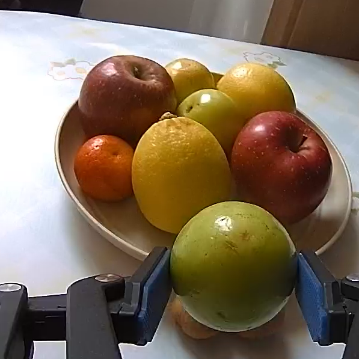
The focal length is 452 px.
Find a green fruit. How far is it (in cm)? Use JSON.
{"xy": [232, 264], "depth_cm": 12.6}
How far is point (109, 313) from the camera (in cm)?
8.7
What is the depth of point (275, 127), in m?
0.260
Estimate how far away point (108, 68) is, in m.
0.269
